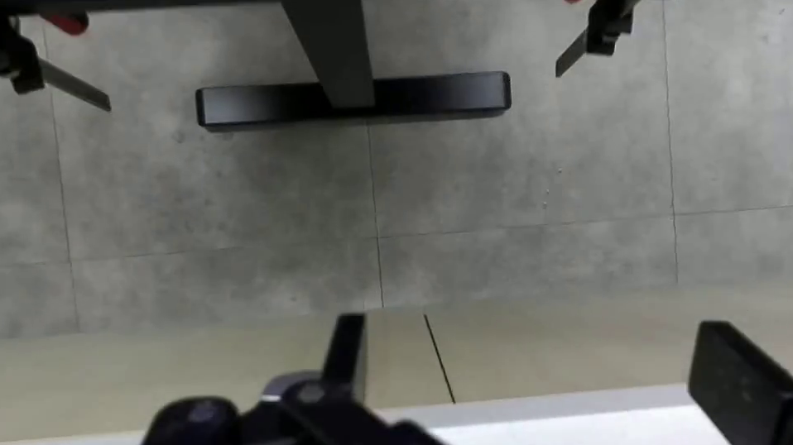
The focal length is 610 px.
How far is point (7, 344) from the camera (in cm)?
99.4
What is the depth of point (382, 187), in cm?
122.3
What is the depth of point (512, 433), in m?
0.347
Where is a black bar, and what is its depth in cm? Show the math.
Position in the image: (466, 94)
Opposite edges: (197, 110), (510, 92)
Size in the image = sqrt((510 - 197)^2 + (110 - 92)^2) = 314 px
True size: about 60.2 cm
Depth = focal length * true size / size in the image = 610 * 60.2 / 314 = 116.9 cm
